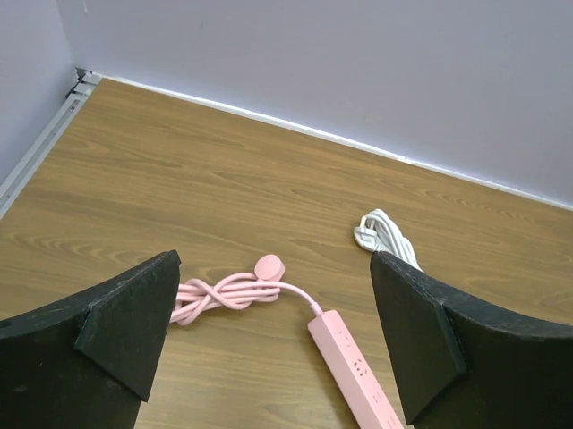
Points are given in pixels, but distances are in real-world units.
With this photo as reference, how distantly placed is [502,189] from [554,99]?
0.666ft

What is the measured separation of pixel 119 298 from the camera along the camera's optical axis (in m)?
0.098

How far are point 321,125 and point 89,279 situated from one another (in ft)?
1.513

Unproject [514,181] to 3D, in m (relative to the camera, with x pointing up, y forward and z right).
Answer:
(0.079, 0.722, 0.469)

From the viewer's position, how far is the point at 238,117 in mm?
627

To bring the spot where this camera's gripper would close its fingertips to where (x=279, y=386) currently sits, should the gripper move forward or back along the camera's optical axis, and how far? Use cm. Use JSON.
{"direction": "forward", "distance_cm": 25.1}

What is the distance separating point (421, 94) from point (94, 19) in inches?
21.09

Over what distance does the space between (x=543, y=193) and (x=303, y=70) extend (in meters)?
0.578

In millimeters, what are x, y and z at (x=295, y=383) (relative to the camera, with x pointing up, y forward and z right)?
(-192, 406, 8)

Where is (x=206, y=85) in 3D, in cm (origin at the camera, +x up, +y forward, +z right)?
(23.7, 61.6, -14.6)

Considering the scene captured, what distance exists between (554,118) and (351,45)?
0.374 m

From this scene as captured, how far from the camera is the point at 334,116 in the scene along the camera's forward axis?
25.26 inches

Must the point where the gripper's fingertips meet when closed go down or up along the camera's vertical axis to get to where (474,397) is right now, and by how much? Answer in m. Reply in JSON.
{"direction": "down", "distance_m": 0.020}

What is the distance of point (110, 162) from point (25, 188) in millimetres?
109

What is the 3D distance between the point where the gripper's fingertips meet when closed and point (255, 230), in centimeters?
36.0

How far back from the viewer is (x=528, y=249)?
634 millimetres

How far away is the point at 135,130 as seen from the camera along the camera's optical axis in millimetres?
552

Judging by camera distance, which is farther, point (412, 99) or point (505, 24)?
point (412, 99)

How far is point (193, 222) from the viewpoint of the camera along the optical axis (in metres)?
0.488

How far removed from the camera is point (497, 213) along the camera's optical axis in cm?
66.8

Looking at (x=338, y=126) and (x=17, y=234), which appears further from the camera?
(x=338, y=126)

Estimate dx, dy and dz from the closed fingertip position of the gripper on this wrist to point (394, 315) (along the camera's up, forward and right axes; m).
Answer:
(-0.017, -0.029, 0.042)

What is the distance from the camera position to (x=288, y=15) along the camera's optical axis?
0.503m

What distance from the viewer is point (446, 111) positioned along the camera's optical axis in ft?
1.981

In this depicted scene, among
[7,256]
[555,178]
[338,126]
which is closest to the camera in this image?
[7,256]

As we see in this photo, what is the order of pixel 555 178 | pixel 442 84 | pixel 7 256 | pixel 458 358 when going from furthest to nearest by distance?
pixel 555 178 → pixel 442 84 → pixel 7 256 → pixel 458 358
